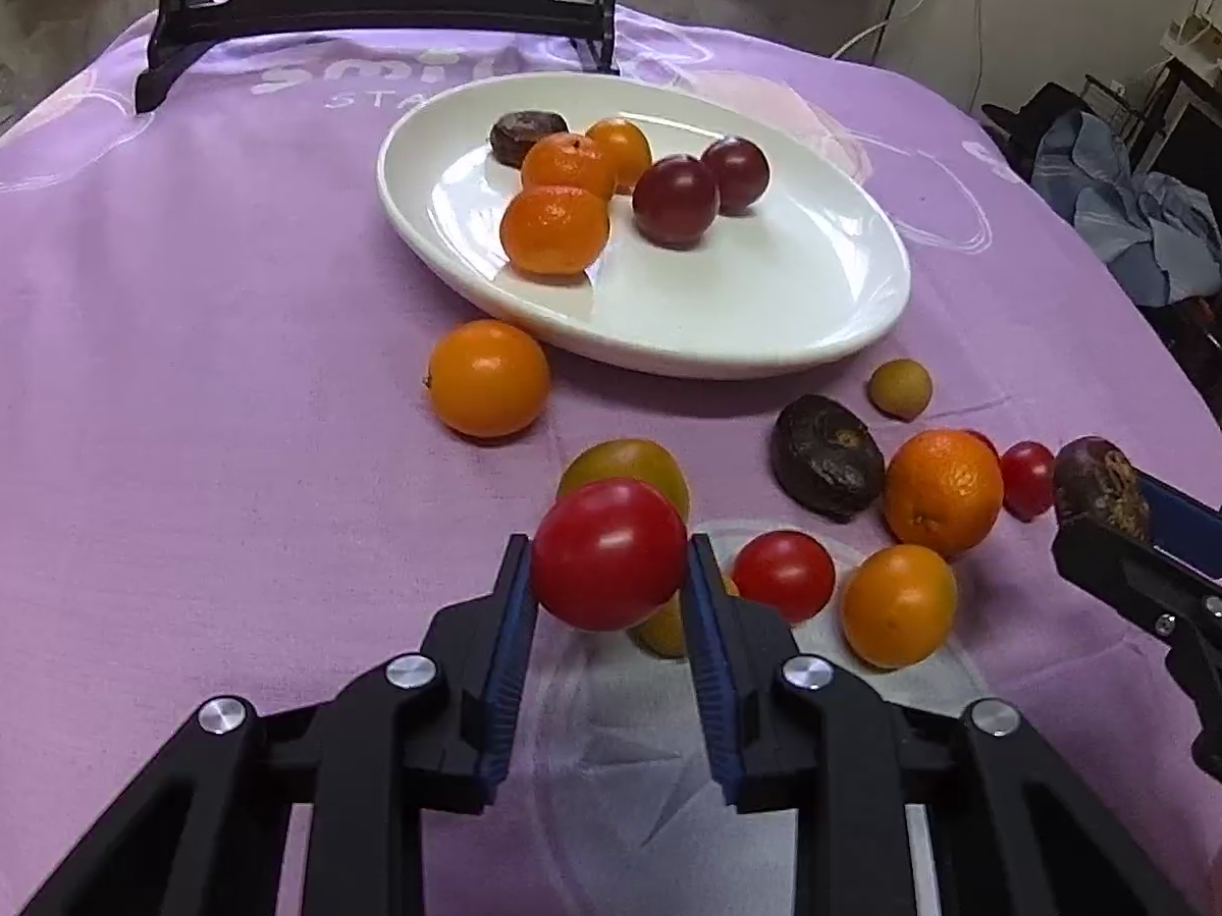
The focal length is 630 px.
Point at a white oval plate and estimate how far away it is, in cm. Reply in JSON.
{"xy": [767, 332], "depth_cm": 25.9}
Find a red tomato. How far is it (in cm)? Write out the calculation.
Location: (607, 553)
Edges: (533, 552), (685, 556)
Size in the image = √((685 - 533)² + (556 - 552)²) = 152 px
Real size ≈ 2.8 cm
Depth = focal length · real size / size in the image = 630 · 2.8 / 152 = 11.6 cm
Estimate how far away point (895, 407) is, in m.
0.246
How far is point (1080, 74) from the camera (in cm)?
102.1
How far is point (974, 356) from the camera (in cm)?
29.2
